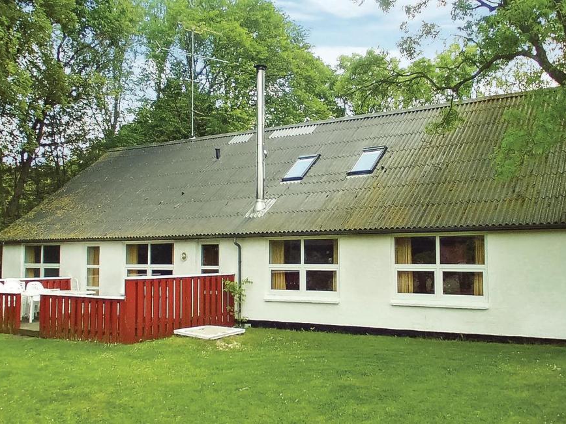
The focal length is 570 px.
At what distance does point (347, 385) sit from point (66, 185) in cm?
1796

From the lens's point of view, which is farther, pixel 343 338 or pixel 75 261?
pixel 75 261

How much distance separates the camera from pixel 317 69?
119ft

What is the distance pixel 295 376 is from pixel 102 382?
9.27 feet

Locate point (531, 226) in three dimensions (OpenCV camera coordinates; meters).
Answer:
(4.81, 0.29, 11.04)

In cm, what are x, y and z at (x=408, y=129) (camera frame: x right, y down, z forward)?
(361, -238, 1644)

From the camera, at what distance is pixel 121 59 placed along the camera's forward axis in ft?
102

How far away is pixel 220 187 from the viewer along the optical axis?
1776cm

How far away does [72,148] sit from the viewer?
2919 cm

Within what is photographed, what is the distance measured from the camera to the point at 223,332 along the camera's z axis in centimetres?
1236

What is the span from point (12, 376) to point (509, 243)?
9327mm

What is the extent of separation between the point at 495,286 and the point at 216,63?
85.6 ft

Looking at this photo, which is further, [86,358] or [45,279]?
[45,279]

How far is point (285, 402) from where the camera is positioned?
7246 millimetres

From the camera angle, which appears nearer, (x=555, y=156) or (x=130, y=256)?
(x=555, y=156)

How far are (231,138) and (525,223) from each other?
1235 centimetres

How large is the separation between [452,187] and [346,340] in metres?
4.29

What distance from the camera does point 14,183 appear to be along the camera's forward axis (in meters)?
27.6

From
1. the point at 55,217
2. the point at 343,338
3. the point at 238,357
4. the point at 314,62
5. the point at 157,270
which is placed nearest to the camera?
the point at 238,357

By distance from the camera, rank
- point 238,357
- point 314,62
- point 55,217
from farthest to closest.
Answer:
point 314,62 → point 55,217 → point 238,357

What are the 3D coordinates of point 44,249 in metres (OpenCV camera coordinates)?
(-8.05, 1.26, 19.45)

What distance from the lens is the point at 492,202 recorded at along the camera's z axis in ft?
39.6

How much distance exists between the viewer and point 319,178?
15888 mm
